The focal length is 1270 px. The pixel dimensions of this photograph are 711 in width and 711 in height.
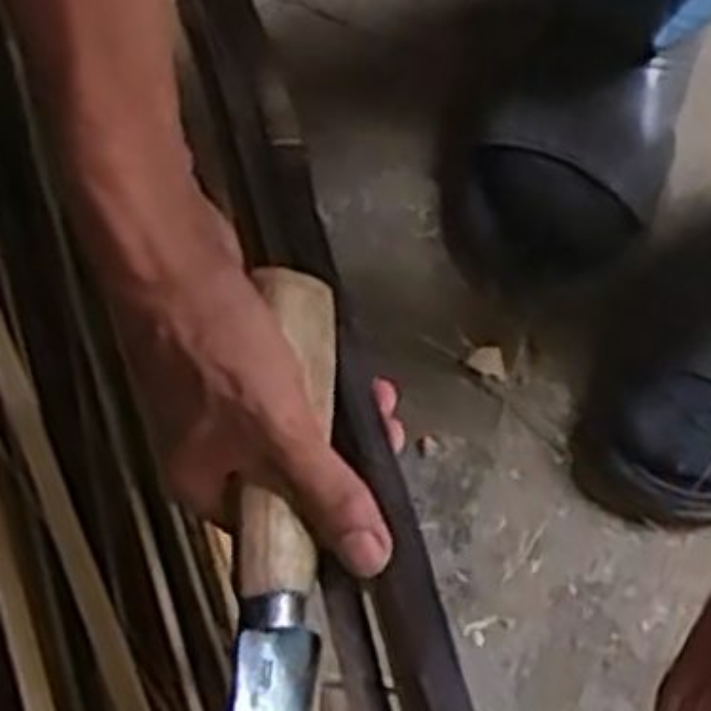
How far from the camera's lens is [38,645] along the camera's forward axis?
52.9 centimetres

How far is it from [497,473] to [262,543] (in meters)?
0.211

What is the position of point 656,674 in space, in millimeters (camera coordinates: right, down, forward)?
(135, 143, 555)

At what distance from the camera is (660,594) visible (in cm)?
57.6

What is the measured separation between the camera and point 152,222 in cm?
39.2

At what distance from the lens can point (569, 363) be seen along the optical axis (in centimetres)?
64.5

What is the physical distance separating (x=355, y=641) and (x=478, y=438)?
0.213 m

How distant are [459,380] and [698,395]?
12.3 cm

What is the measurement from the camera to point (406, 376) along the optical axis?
0.647m

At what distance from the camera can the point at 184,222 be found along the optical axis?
404 millimetres

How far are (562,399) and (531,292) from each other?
6.3cm

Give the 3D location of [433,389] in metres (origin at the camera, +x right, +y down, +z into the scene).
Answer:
(0.040, 0.018, 0.641)

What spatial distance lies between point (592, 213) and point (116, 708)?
1.126 feet

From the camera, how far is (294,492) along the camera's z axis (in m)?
0.423

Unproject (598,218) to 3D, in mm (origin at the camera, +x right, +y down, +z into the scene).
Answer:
(128, -71, 665)

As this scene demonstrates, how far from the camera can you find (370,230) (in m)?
0.693

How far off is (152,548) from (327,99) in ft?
1.023

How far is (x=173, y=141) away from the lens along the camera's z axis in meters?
0.394
